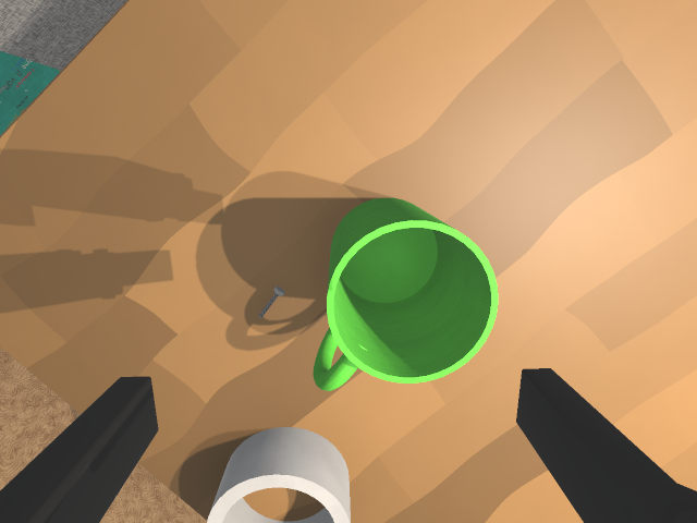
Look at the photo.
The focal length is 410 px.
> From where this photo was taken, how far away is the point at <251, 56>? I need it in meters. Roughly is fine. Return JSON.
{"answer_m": 0.25}
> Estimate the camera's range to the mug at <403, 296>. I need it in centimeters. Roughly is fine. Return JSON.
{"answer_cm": 28}
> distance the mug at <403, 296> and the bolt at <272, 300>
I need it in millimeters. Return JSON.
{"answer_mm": 88}
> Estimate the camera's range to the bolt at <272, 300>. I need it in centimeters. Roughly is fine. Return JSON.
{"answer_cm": 28}
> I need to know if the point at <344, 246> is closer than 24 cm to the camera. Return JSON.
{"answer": true}
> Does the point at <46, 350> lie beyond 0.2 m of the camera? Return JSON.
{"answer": true}
